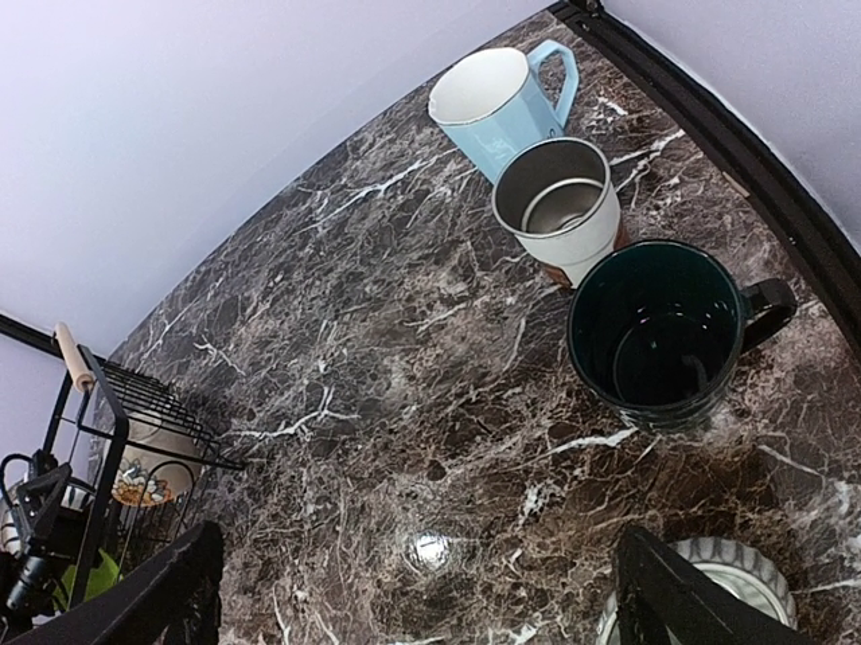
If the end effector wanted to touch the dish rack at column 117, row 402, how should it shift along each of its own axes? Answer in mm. 293 mm to the left, then 145 mm down, then 244 mm forward.
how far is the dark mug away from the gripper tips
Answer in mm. Approx. 232 mm.
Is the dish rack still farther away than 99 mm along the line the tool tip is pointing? Yes.
